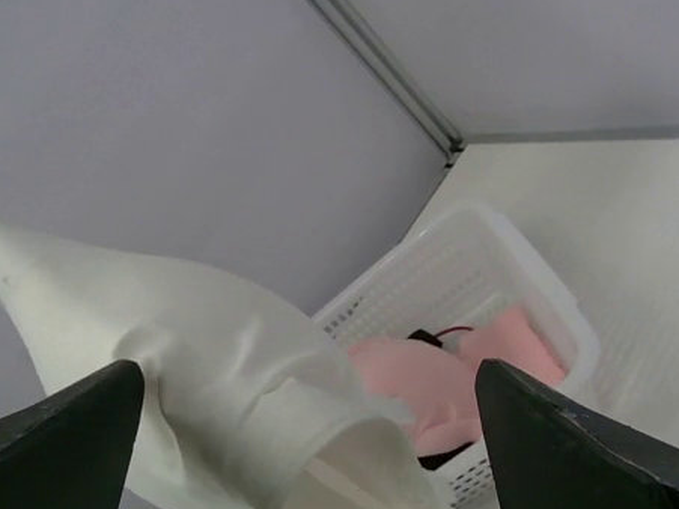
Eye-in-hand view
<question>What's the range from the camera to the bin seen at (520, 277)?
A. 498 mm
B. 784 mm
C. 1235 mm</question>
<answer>A</answer>
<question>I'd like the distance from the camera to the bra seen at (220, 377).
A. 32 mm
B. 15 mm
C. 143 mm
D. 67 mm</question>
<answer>C</answer>
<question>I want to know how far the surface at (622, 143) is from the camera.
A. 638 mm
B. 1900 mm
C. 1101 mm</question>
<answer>A</answer>
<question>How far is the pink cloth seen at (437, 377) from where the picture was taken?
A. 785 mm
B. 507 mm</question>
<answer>B</answer>
